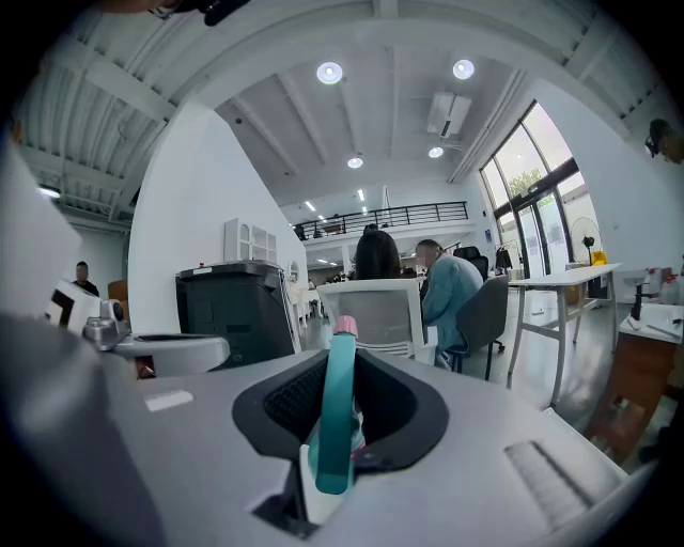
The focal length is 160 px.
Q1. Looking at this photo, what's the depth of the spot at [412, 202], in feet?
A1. 17.2 feet

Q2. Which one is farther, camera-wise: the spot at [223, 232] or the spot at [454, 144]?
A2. the spot at [454, 144]

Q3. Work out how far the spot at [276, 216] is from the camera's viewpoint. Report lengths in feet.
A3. 11.2 feet

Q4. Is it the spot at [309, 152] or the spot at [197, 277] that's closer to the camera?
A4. the spot at [197, 277]

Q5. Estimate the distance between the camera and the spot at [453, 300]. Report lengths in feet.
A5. 2.6 feet

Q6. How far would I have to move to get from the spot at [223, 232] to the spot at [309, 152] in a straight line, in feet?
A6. 14.4 feet

